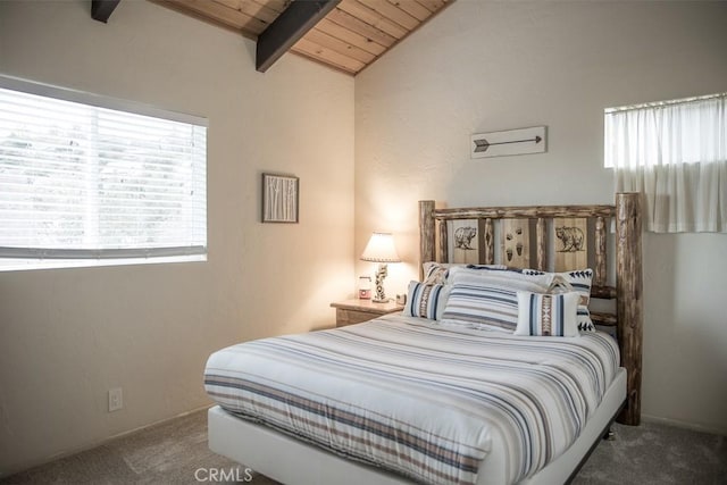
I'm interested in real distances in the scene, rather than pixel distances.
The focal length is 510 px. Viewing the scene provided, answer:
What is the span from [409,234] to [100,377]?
2.49 meters

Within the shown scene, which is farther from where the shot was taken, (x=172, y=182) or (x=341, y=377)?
(x=172, y=182)

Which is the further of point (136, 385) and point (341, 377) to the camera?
point (136, 385)

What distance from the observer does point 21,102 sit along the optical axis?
2.53 meters

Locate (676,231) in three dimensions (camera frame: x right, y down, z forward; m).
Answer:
(1.87, -0.07, 3.02)

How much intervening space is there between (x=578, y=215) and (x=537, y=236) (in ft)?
0.99

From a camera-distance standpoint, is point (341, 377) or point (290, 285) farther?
point (290, 285)

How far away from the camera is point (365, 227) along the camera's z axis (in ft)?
14.9

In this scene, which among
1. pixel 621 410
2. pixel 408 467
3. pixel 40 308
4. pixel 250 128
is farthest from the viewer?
pixel 250 128

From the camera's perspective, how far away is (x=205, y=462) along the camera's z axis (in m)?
2.60

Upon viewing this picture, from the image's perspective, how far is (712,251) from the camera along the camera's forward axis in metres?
2.93

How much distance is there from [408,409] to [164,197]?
216cm

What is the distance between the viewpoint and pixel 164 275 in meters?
3.14

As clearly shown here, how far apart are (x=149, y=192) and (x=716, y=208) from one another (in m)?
3.33

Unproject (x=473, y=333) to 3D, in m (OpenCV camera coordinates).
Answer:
(0.64, 0.53, 2.95)

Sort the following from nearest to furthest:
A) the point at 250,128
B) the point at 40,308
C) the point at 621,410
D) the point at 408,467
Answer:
the point at 408,467
the point at 40,308
the point at 621,410
the point at 250,128

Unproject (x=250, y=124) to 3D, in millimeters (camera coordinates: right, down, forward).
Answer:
(-814, -851, 3645)

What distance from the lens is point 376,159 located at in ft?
14.6

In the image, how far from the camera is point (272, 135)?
12.5ft

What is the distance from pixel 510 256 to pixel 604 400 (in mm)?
1245

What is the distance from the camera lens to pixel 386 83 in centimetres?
436

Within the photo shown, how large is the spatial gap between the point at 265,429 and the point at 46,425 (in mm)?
1299

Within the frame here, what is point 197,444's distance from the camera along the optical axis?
9.25 feet
